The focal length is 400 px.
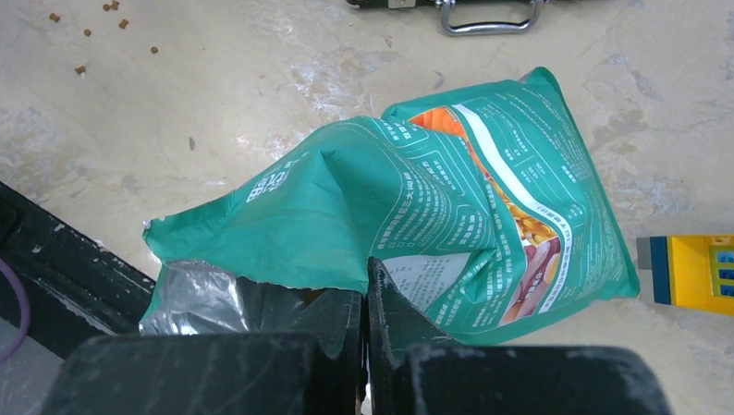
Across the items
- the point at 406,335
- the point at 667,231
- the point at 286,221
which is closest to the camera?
the point at 406,335

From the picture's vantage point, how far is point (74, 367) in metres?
0.032

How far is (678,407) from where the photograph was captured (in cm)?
38.4

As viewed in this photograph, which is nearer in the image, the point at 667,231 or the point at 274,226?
the point at 274,226

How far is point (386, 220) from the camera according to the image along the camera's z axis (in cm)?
15.5

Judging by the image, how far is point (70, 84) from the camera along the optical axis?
0.442 m

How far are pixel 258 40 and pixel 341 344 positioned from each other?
438 millimetres

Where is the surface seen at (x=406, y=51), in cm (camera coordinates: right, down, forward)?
(4.2, -16.8, 43.6)

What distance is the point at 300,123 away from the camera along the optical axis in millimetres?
429

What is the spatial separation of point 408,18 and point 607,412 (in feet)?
1.530

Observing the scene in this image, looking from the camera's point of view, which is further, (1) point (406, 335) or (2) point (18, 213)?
(2) point (18, 213)

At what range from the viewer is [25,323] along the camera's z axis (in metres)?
0.402

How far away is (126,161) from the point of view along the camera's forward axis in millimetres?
430

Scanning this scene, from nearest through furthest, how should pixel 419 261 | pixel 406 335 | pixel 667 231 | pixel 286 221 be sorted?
pixel 406 335 → pixel 286 221 → pixel 419 261 → pixel 667 231

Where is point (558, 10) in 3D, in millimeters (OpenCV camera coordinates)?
(208, -214, 437)

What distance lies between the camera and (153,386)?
0.101 ft

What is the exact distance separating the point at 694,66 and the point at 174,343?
56.0 centimetres

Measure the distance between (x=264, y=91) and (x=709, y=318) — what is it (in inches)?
20.19

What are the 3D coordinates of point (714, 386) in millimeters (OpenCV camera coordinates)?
(342, 177, 385)

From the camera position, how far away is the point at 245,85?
0.436 m

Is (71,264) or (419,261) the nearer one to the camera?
(419,261)

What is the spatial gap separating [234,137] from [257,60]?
88 millimetres

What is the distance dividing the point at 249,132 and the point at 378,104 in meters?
0.141
